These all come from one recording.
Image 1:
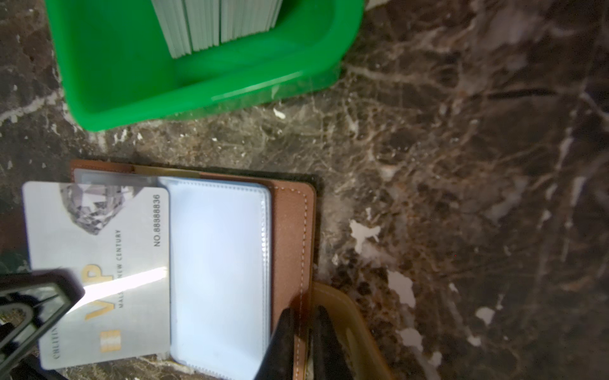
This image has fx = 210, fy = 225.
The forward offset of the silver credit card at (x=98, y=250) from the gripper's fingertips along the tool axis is 0.02 m.
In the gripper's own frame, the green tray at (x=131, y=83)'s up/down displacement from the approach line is 0.09 m up.
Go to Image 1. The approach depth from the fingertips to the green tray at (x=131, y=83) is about 0.03 m.
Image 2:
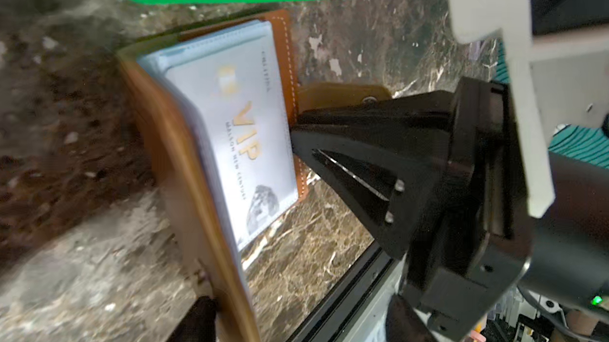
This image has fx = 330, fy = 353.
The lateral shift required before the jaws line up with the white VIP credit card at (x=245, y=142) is 0.02 m left.
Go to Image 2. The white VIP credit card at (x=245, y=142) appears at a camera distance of 0.15 m.
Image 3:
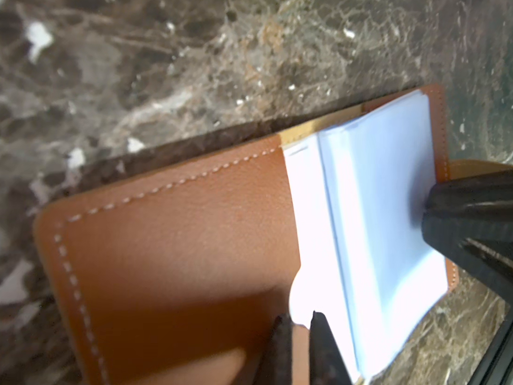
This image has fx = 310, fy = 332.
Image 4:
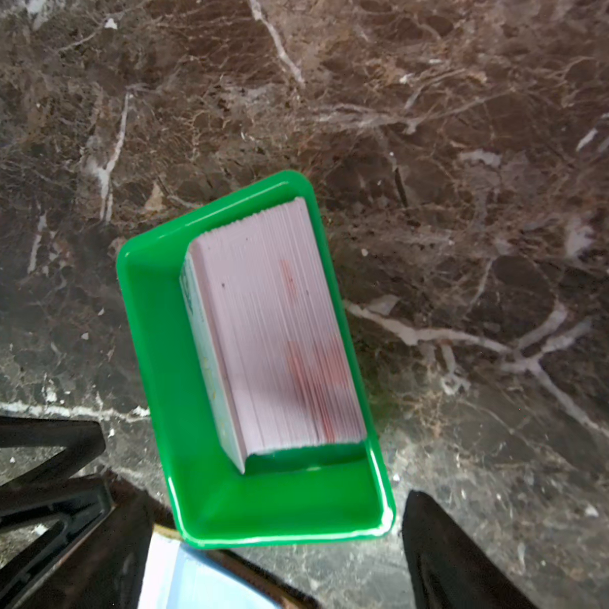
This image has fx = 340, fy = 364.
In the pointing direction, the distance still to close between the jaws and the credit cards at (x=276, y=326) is 0.05 m.
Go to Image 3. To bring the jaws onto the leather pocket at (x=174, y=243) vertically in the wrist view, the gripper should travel 0.03 m up.
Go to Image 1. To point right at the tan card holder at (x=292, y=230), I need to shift 0.00 m left and 0.03 m up.
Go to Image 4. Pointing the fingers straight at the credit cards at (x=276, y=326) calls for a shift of 0.00 m right and 0.03 m up.
